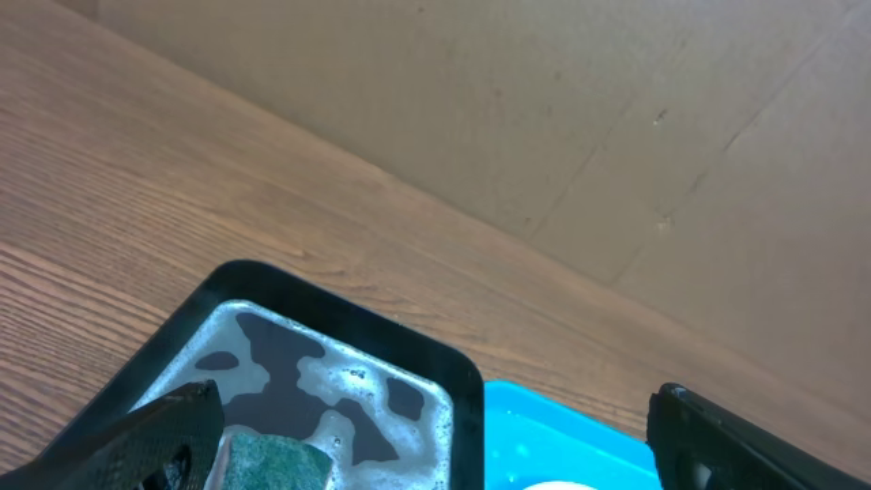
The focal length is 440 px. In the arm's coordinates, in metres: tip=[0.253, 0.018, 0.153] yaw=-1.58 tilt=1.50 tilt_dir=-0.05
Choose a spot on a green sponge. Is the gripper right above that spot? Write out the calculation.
Green sponge: at (272, 460)
Spot straight below the gripper: below the image
Offset right in the image ≈ -0.015 m
Offset up in the image ≈ 0.058 m
Image right, in the arm's axes = (cos(yaw), sin(yaw)) = (cos(-1.58), sin(-1.58)) = (-0.009, -1.000)
Image up, in the arm's axes = (-sin(yaw), cos(yaw)) = (1.000, -0.009)
Move = offset right × image right + offset up × image up = -0.015 × (-0.009, -1.000) + 0.058 × (1.000, -0.009) = (0.058, 0.014) m
Target = tip + move = (0.253, 0.018) + (0.058, 0.014) = (0.311, 0.032) m
Length of the move = √(0.058² + 0.014²) = 0.060 m
Lined up (within 0.02 m)? 0.060 ≥ 0.02, so no
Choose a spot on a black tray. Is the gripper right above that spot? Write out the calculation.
Black tray: at (340, 320)
Spot straight below the gripper: below the image
Offset right in the image ≈ -0.002 m
Offset up in the image ≈ 0.168 m
Image right, in the arm's axes = (cos(yaw), sin(yaw)) = (cos(-1.58), sin(-1.58)) = (-0.009, -1.000)
Image up, in the arm's axes = (-sin(yaw), cos(yaw)) = (1.000, -0.009)
Move = offset right × image right + offset up × image up = -0.002 × (-0.009, -1.000) + 0.168 × (1.000, -0.009) = (0.168, 0.000) m
Target = tip + move = (0.253, 0.018) + (0.168, 0.000) = (0.421, 0.018) m
Length of the move = √(0.168² + 0.000²) = 0.168 m
Lined up (within 0.02 m)? 0.168 ≥ 0.02, so no
